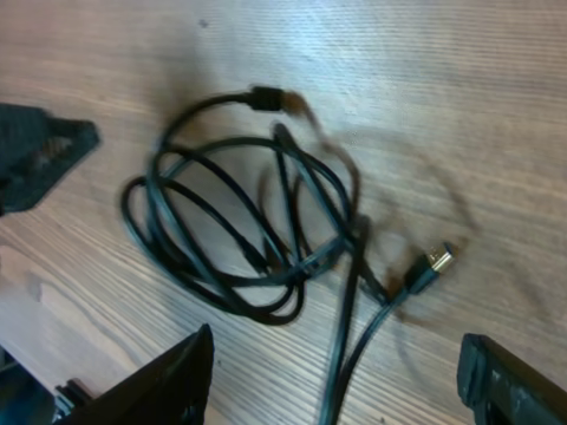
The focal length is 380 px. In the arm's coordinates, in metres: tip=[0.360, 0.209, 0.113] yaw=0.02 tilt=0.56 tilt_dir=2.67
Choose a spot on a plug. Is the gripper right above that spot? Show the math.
Plug: pixel (435, 260)
Where the gripper would land: (455, 244)
Offset right in the picture ≈ -0.010 m
Offset up in the picture ≈ -0.011 m
Picture right, in the arm's axes = (cos(yaw), sin(yaw)) = (cos(0.02), sin(0.02)) = (1.000, 0.020)
Picture up, in the arm's axes = (-sin(yaw), cos(yaw)) = (-0.020, 1.000)
Move = offset right · picture right + offset up · picture up = -0.010 · (1.000, 0.020) + (-0.011) · (-0.020, 1.000) = (-0.010, -0.011) m
Goal = tip + move = (0.360, 0.209) + (-0.010, -0.011) = (0.350, 0.198) m
Distance to move = √((-0.010)² + (-0.011)²) = 0.015 m
Lined up (within 0.02 m)? 0.015 < 0.02, so yes
